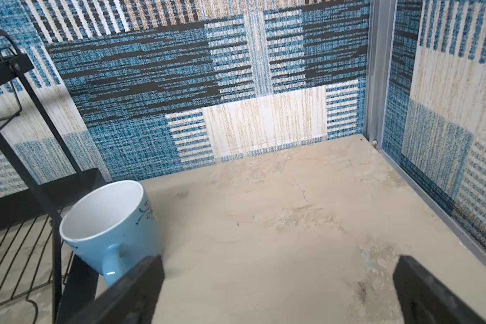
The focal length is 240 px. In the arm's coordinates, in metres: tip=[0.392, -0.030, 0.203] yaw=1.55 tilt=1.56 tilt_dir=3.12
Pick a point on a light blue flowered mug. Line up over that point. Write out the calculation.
Light blue flowered mug: pixel (131, 236)
Where the gripper would land: below the image
Offset right in the image ≈ -0.173 m
Offset up in the image ≈ 0.120 m
Image right, in the arm's axes = (cos(yaw), sin(yaw)) = (cos(1.55), sin(1.55)) = (0.021, 1.000)
Image up, in the arm's axes = (-sin(yaw), cos(yaw)) = (-1.000, 0.021)
Move = offset right × image right + offset up × image up = -0.173 × (0.021, 1.000) + 0.120 × (-1.000, 0.021) = (-0.124, -0.170) m
Goal = tip + move = (0.392, -0.030) + (-0.124, -0.170) = (0.268, -0.200) m
Length of the move = √((-0.124)² + (-0.170)²) = 0.210 m
Lined up before the move (within 0.02 m)? 0.210 ≥ 0.02, so no
